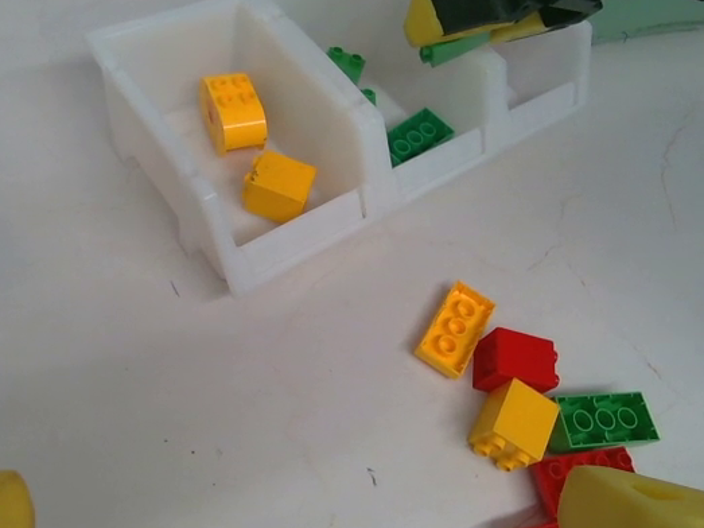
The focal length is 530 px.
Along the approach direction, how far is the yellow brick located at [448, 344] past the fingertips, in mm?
Approximately 229mm
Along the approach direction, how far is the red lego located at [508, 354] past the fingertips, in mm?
Approximately 207mm
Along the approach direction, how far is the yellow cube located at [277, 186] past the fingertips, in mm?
Approximately 273mm
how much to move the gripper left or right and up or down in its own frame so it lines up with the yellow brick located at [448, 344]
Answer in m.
0.103m right, 0.103m down
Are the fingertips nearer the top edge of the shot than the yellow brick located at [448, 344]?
No
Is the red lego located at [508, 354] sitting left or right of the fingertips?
Right
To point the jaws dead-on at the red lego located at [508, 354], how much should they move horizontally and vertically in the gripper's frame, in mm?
132mm right, 97mm down
